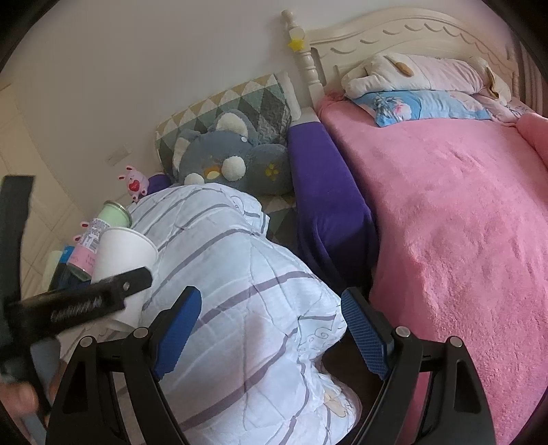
camera-to-spot at <298, 177> distance: 20 in
which nearer the spot at <256, 404> or the spot at <308, 248>: the spot at <256, 404>
Distance (the spot at <256, 404>, the spot at <217, 251>): 5 in
depth at the spot at <198, 321>: 6 in
the spot at <217, 251> depth (from camera): 8 in
